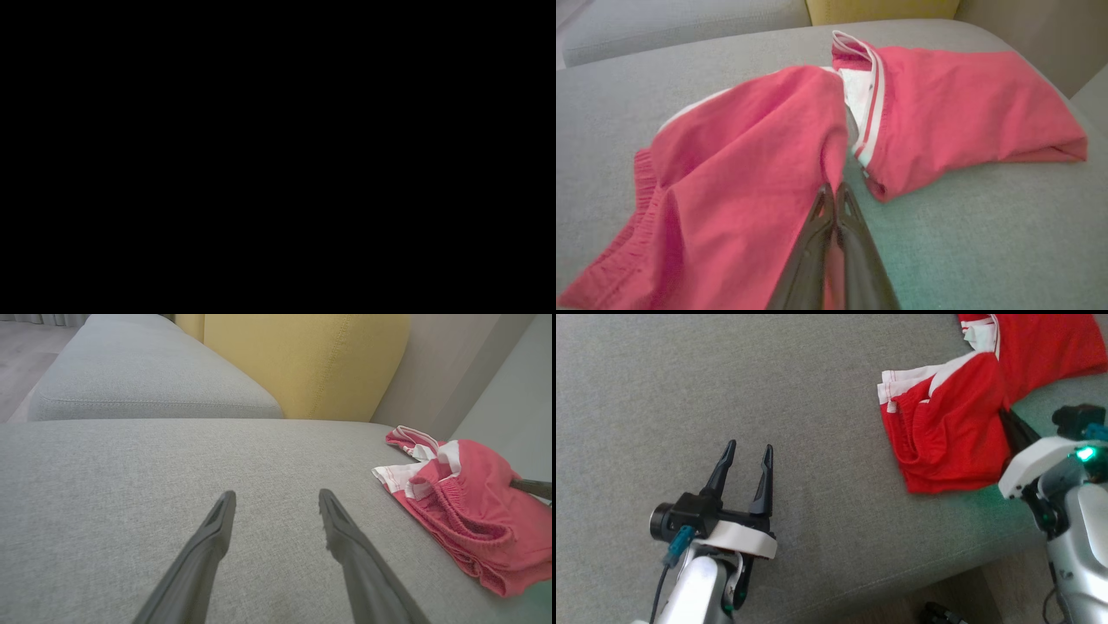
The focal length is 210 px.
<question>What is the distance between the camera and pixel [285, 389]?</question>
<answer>Roughly 65.1 cm.</answer>
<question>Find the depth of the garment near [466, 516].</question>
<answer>Roughly 19.3 cm.</answer>
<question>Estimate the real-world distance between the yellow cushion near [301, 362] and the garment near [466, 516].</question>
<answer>Roughly 53.9 cm.</answer>
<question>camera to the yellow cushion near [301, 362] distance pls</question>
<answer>Roughly 58.0 cm.</answer>
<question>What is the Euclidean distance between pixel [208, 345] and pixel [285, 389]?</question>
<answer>Roughly 82.3 cm.</answer>
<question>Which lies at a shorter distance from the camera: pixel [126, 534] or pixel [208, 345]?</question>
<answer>Pixel [126, 534].</answer>
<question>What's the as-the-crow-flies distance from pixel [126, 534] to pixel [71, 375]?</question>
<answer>Roughly 46.8 cm.</answer>
